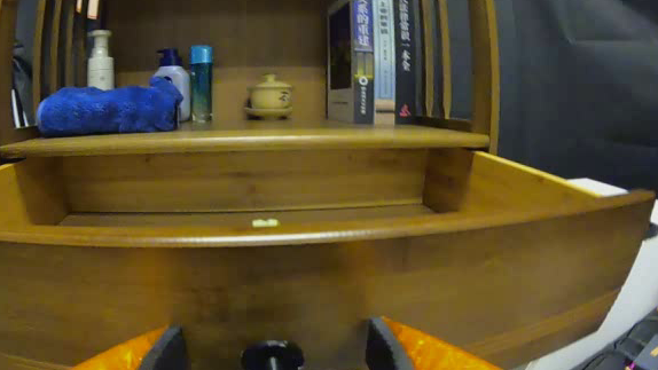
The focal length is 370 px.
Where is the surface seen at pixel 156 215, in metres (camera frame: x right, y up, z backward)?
(-0.220, -0.048, -0.438)

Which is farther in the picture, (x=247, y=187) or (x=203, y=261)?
(x=247, y=187)

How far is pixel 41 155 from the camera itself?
0.290 metres

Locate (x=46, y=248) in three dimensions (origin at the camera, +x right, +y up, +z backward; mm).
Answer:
(-120, -34, -123)

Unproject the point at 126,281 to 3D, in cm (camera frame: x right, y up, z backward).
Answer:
(-8.4, -4.9, -13.5)

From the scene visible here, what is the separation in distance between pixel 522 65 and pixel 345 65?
929mm

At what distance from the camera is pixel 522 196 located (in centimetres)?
31.2

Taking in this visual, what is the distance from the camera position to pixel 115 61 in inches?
23.33

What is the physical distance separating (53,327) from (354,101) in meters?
0.505

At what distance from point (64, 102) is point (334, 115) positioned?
434 mm

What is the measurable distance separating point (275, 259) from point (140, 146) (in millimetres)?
245

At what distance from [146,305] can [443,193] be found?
399 millimetres

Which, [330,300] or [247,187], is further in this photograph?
[247,187]

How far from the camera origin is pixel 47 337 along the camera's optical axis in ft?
0.439

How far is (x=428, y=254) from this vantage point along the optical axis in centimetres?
16.2

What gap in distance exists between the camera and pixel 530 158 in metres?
1.228

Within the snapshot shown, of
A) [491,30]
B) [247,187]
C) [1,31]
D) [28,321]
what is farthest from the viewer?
[247,187]

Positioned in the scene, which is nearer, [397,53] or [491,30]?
[491,30]

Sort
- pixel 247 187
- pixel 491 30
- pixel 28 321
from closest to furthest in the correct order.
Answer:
1. pixel 28 321
2. pixel 491 30
3. pixel 247 187

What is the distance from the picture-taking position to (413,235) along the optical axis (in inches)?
6.18

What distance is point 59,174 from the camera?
38.5 cm

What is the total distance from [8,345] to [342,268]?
198 millimetres

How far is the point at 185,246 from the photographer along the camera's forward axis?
5.35 inches
